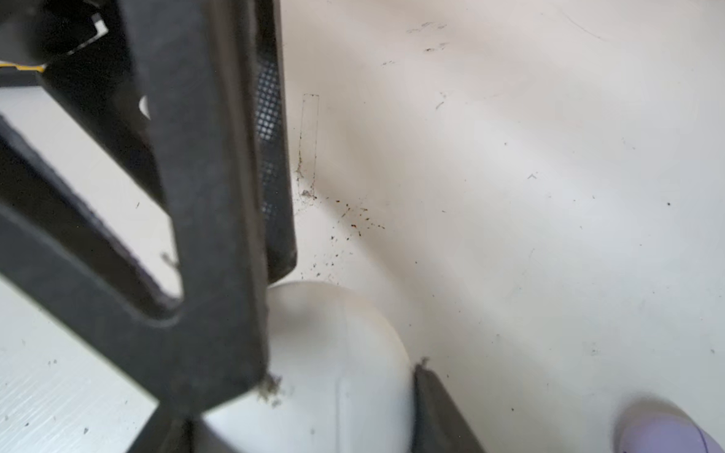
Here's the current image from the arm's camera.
Q: For this image, determine the depth of the white charging case at x=323, y=418. (in centimeters) Round it.
A: 9 centimetres
Q: How far does the camera sit from the spot at pixel x=468, y=160, in centimeters? Round it.
A: 31 centimetres
Q: Estimate the distance between the camera and the spot at pixel x=419, y=68. (in centimeters) Round it.
A: 34 centimetres
Q: how far away is the spot at pixel x=334, y=409 from the camera in this shot
(in centimeters) Round it.
A: 9 centimetres
Q: Checking: how far is the spot at pixel x=394, y=283 from my camera right now, in centimeters? Round it.
A: 27 centimetres
Q: Which is closer to the camera if you compare the spot at pixel x=708, y=371 and the spot at pixel x=696, y=444?
A: the spot at pixel x=696, y=444
Q: Compute the depth of the spot at pixel x=479, y=380 in camera coordinates. (in centimeters) Round it.
A: 25 centimetres
Q: What's the as-the-crow-flies distance from the white charging case at x=323, y=418 to the spot at pixel x=419, y=68, in centimeters? Round it.
A: 30 centimetres
